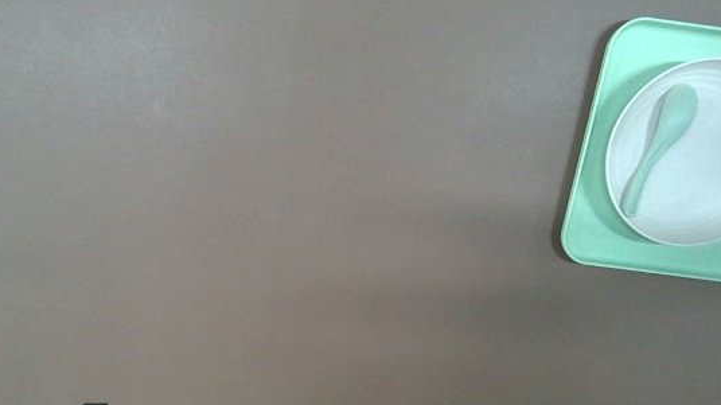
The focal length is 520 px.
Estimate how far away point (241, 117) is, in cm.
56.7
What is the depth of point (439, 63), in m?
0.554
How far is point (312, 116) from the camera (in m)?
0.566
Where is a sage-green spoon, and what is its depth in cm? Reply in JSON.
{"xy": [677, 115], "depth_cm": 54.7}
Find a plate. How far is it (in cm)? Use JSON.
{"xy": [679, 211], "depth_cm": 57.5}
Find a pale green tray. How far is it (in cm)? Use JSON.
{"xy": [647, 46], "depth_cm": 54.5}
